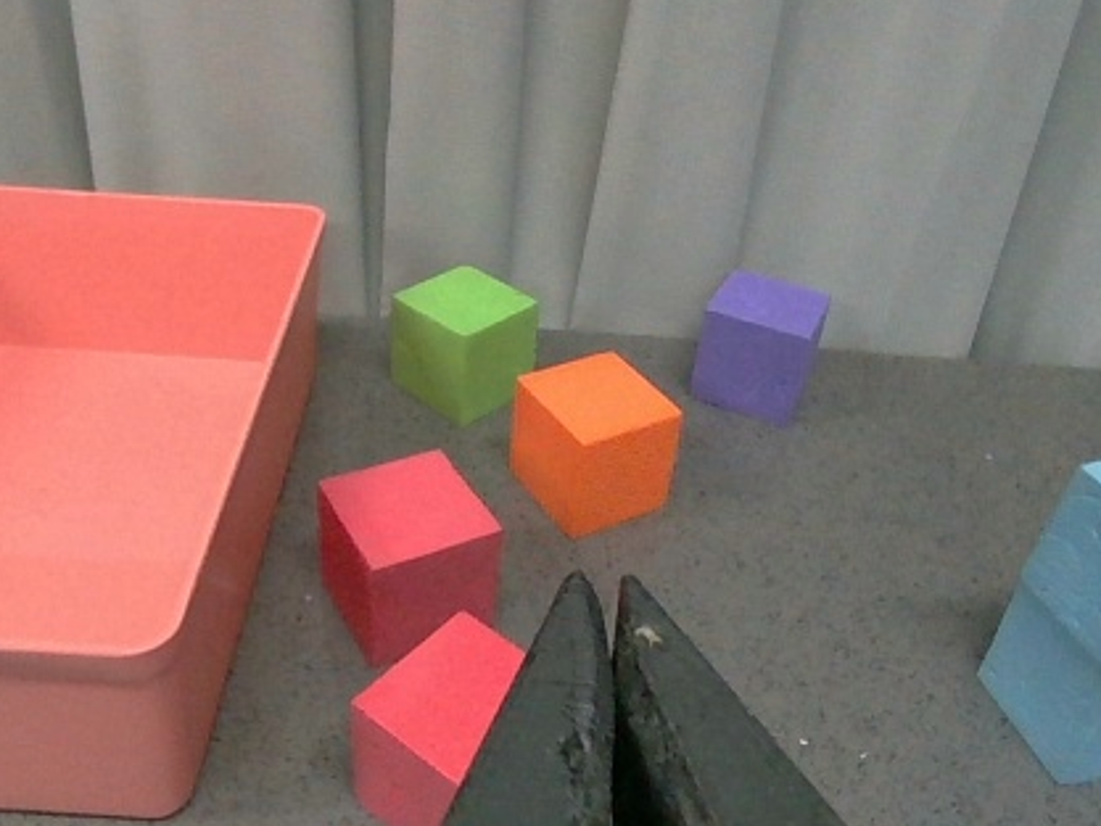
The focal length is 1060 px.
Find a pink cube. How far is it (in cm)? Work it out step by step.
Position in the image: (423, 716)
Opposite edges: (371, 811), (472, 619)
Apparent size = sqrt((472 - 371)**2 + (811 - 619)**2) = 217 px
Actual size ~ 7.7 cm
Depth = focal length * actual size / apparent size = 1060 * 7.7 / 217 = 37.6 cm
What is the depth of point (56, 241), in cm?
59.5
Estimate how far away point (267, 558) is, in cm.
50.1
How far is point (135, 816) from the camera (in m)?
0.378
